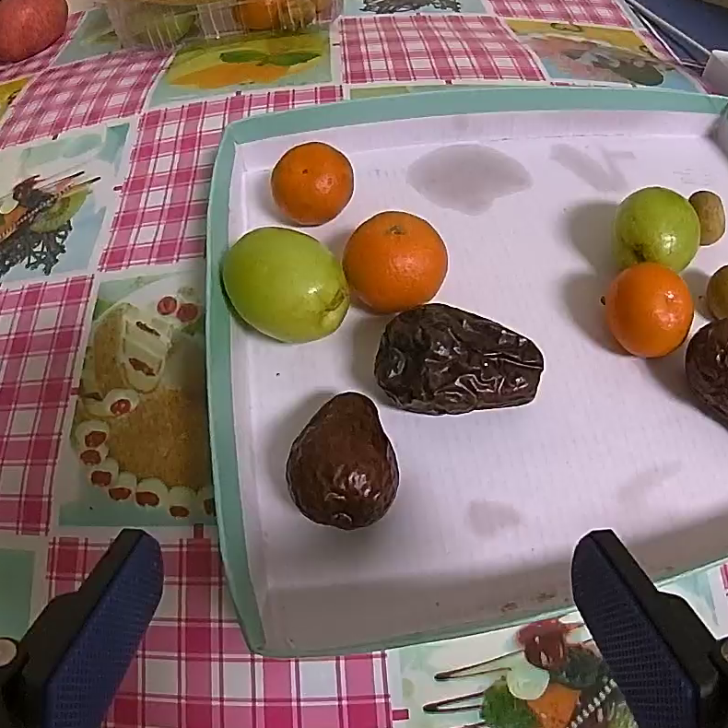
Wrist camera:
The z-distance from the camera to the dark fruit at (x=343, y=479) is 0.163 m.
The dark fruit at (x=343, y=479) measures 0.034 m across.
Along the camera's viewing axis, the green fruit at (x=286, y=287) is 0.194 m out.
